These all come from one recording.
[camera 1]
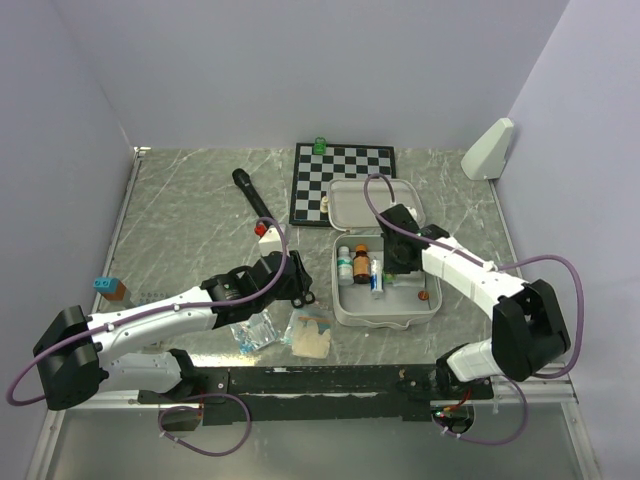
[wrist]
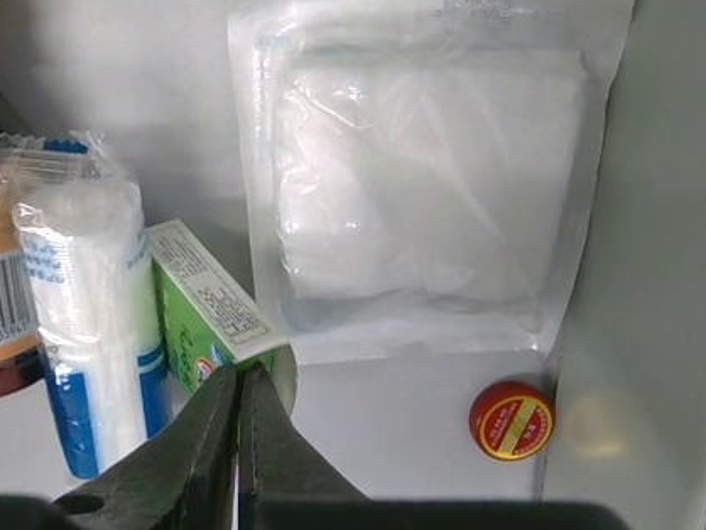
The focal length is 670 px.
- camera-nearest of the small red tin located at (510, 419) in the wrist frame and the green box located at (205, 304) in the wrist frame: the green box
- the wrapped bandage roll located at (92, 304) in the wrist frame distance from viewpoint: 0.158 metres
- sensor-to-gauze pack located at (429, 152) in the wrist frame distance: 0.159 metres
